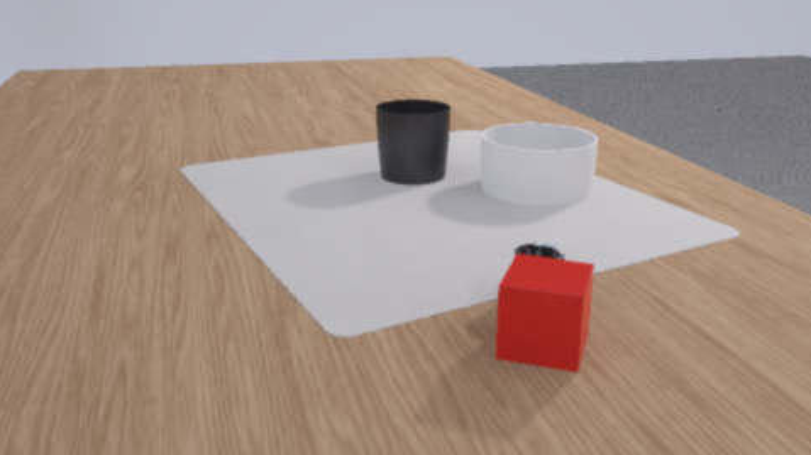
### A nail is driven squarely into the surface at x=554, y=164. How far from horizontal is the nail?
about 1 degree

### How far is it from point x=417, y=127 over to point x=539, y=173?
about 13 cm

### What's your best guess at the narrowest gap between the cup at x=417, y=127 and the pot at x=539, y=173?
about 4 cm

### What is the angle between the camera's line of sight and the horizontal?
about 21 degrees

